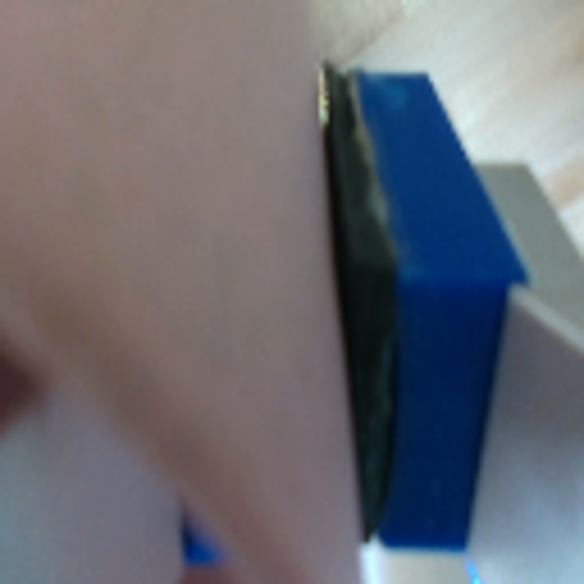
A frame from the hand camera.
For this image, determine the depth of pixel column 495, row 143. (Unit: centimetres)
60.7
For this image, determine the depth of pixel column 563, row 57. (Unit: centimetres)
58.2
For this image, determine the depth of pixel column 349, row 61. (Unit: centimetres)
60.0
For this image, determine the depth of pixel column 536, row 148. (Unit: centimetres)
60.6
